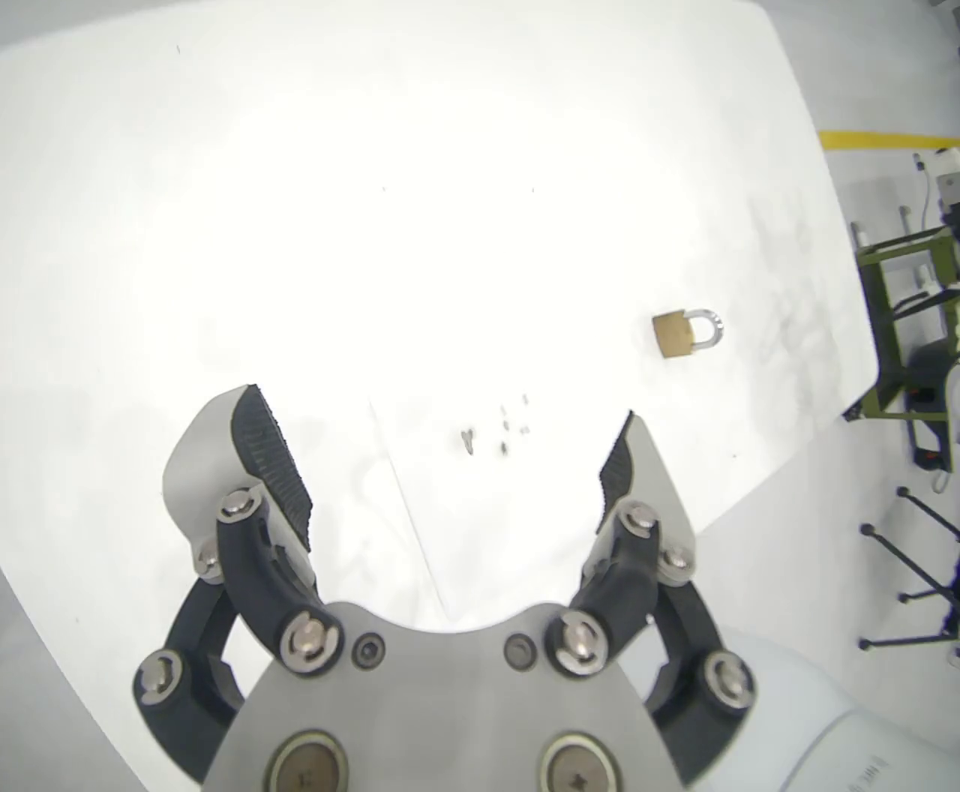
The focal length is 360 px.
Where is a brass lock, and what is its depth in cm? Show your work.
Location: (675, 331)
Edge pixels: (684, 311), (695, 351)
Apparent span = sqrt((695 - 684)**2 + (351 - 311)**2) = 41 px
Physical span ~ 4.0 cm
Distance = focal length * physical span / apparent span = 360 * 4.0 / 41 = 35.1 cm
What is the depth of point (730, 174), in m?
0.401
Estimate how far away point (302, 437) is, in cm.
25.5
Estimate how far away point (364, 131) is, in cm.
26.8
